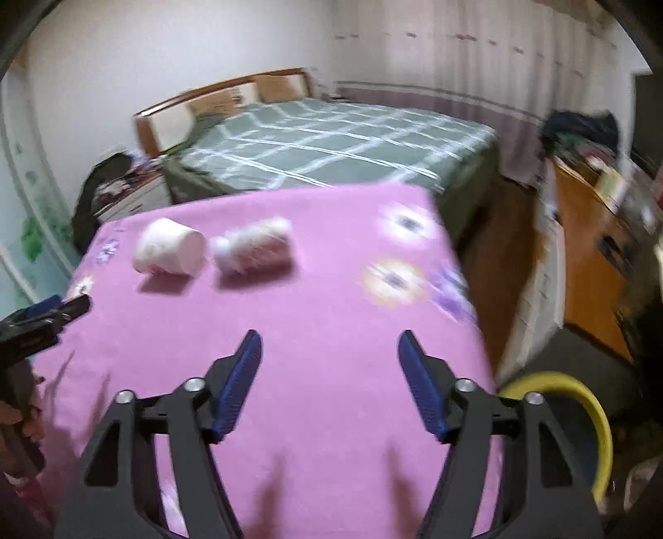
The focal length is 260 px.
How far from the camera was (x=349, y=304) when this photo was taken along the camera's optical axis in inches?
9.14

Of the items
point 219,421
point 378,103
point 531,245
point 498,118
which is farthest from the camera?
point 378,103

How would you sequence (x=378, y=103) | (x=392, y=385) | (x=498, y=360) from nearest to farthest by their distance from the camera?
(x=392, y=385) < (x=498, y=360) < (x=378, y=103)

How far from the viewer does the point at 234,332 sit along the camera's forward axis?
0.218m

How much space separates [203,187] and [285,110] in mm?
1317

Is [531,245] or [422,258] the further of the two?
[531,245]

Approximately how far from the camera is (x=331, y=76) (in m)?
2.594

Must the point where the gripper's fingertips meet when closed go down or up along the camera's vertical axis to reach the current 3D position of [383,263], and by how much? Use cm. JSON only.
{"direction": "up", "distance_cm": 4.4}

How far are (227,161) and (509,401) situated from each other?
52.68 inches

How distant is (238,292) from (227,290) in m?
0.015

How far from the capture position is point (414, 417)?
154mm

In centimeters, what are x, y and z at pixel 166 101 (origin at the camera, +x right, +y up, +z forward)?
(-138.2, 143.4, 146.9)

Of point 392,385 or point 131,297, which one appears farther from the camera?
point 131,297

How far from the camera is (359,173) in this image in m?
0.818

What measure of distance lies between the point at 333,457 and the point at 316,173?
858 millimetres

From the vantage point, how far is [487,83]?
5.334 ft

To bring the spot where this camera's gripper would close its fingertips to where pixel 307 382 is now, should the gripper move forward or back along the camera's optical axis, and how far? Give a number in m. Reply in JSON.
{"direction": "forward", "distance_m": 0.053}

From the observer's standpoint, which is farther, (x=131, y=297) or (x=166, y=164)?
(x=166, y=164)

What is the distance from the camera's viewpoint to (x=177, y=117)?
62.70 inches

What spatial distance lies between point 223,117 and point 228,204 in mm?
1848

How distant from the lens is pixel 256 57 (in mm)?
1828

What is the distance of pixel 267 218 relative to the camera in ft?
1.077

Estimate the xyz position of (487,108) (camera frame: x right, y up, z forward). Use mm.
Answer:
(1589, 1620, 1784)

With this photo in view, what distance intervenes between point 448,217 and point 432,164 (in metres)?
0.209

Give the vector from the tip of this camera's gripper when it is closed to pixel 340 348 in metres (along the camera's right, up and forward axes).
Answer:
(0.009, -0.027, 0.072)

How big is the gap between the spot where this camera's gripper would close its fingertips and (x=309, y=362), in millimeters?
77

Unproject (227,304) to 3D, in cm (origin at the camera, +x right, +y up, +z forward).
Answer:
(-10.3, -3.4, 24.2)
